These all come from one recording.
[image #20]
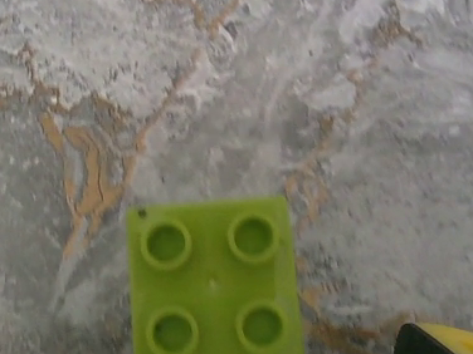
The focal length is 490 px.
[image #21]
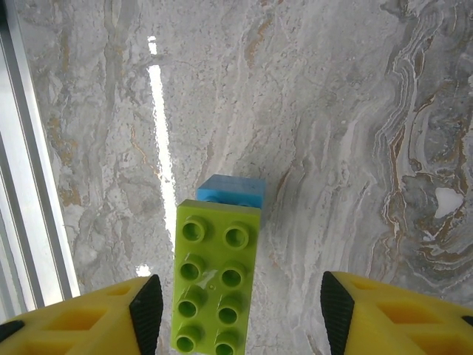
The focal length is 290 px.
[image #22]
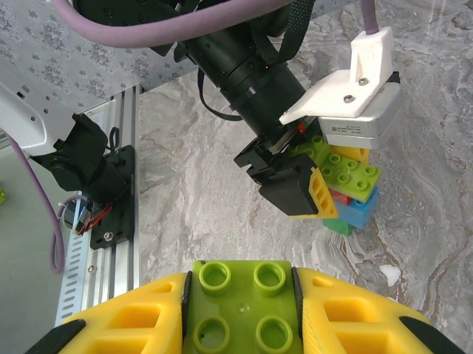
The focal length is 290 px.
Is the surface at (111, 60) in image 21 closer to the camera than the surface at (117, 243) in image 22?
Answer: Yes
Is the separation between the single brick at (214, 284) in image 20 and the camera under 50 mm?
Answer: No
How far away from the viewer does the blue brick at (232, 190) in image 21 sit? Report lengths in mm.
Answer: About 151 mm
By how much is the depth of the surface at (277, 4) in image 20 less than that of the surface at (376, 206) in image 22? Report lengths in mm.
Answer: 216 mm
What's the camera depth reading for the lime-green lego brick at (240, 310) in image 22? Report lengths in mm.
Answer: About 80 mm
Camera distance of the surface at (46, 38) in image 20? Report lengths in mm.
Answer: About 118 mm
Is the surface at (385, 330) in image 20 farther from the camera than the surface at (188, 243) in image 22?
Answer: No
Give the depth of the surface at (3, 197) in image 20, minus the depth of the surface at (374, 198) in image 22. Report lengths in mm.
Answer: -154 mm
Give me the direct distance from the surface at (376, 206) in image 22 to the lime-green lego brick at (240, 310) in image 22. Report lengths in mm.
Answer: About 308 mm
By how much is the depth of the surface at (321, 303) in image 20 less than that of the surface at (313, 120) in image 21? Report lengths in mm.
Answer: 83 mm
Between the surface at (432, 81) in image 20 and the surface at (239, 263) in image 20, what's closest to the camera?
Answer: The surface at (239, 263) in image 20
